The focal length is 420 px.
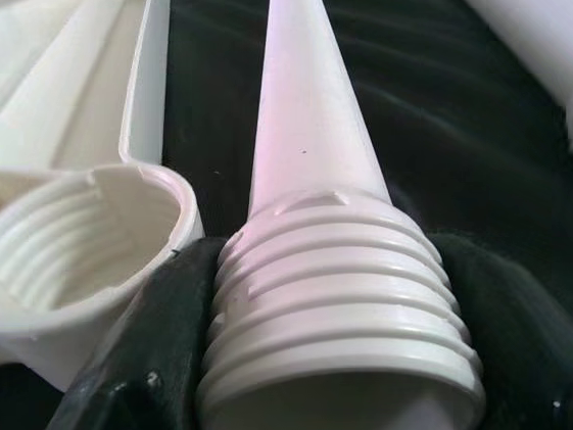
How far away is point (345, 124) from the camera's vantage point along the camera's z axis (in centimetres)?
12.3

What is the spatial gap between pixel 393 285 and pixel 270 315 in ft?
0.06

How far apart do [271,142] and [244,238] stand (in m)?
0.05

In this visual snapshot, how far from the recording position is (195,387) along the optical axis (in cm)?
6.3

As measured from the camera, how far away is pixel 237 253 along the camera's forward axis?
7.5 centimetres

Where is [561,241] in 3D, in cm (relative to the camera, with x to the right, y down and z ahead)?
(9.1, 0.9, 13.5)

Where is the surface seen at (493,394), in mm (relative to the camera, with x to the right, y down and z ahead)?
(31, 27, 61)

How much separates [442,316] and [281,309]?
0.082ft

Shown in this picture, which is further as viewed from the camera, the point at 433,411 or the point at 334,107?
the point at 334,107

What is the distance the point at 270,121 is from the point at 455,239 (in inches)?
2.77

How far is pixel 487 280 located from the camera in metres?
0.07

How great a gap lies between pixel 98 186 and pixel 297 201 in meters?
0.07

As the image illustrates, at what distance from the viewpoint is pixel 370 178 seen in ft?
0.34

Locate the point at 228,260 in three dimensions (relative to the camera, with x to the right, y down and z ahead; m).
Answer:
(-0.011, 0.008, 0.076)

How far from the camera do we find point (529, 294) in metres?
0.06

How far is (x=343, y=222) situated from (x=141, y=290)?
3.7cm

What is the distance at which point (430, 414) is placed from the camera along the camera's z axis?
6.9cm

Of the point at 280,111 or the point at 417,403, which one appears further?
the point at 280,111

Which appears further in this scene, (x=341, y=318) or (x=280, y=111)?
(x=280, y=111)

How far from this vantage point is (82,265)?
0.12m

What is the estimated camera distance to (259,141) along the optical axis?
12.4cm
